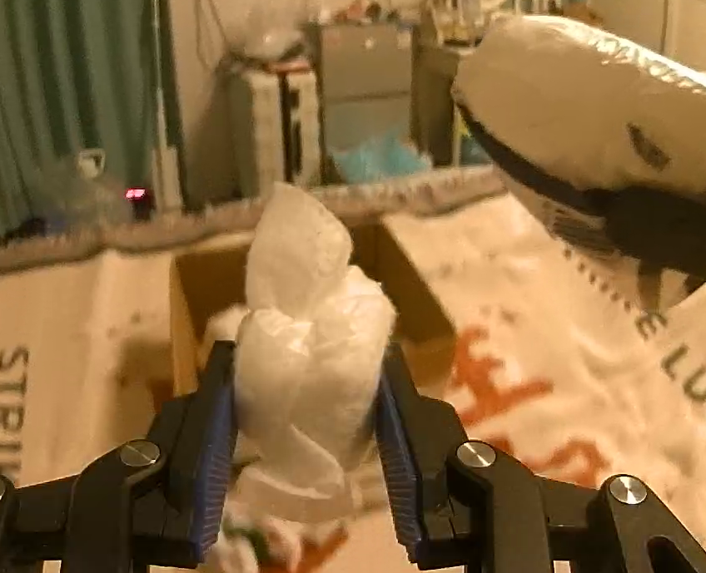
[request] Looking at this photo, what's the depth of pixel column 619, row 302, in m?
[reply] Looking through the camera, pixel column 619, row 302 is about 0.544 meters away.
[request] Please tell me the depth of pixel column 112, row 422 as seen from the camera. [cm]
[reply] From where the picture was taken, pixel column 112, row 422 is about 42.3 centimeters away.
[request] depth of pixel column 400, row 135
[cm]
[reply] In this image, the depth of pixel column 400, row 135 is roughly 202.6 centimeters.
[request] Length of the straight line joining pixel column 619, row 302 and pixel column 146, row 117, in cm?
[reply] The actual distance between pixel column 619, row 302 and pixel column 146, row 117 is close to 200.7 centimeters.
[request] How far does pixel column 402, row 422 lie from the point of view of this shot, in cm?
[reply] In this image, the depth of pixel column 402, row 422 is roughly 9.0 centimeters.
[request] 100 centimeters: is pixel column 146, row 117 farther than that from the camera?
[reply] yes
